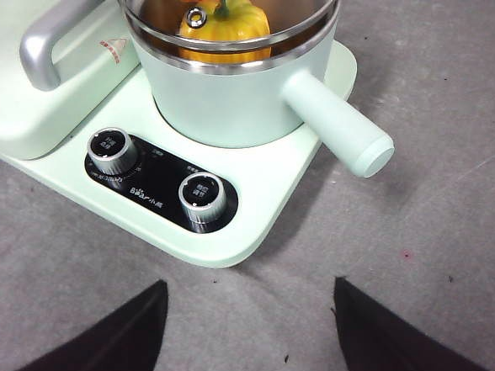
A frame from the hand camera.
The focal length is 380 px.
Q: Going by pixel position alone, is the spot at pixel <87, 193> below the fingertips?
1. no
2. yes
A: 1
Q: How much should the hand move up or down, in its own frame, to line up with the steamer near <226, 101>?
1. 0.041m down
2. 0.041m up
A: 2
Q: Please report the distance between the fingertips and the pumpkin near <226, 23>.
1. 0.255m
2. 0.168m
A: 1
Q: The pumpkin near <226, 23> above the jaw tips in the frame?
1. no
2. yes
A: 2
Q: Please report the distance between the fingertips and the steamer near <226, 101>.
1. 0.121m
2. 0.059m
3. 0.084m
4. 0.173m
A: 4
